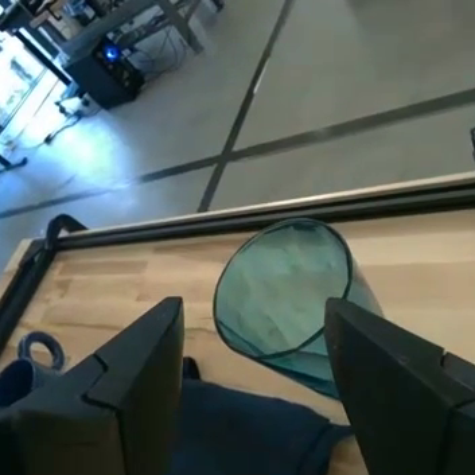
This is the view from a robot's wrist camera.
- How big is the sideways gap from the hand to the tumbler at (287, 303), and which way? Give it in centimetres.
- right by 3.2 cm
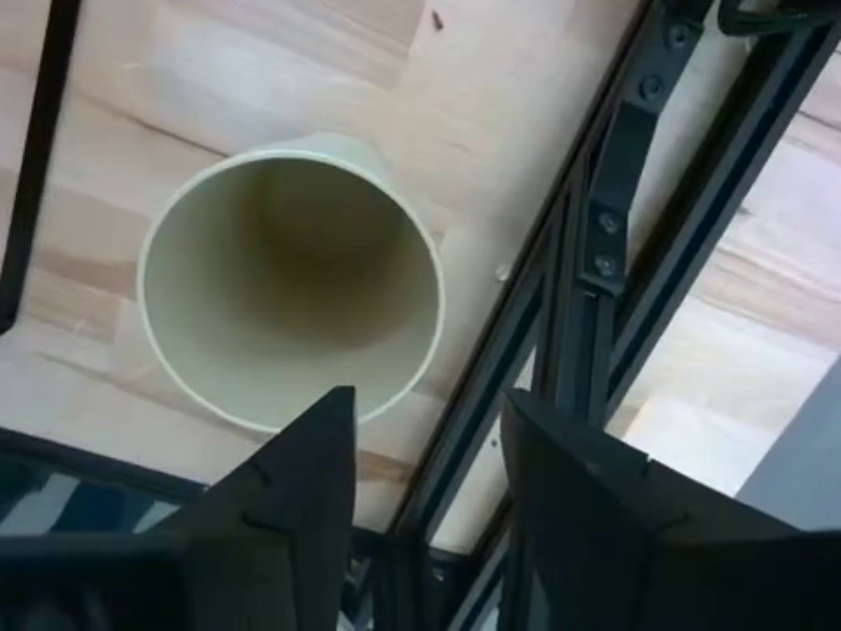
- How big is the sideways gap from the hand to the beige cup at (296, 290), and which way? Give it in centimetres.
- left by 4.9 cm
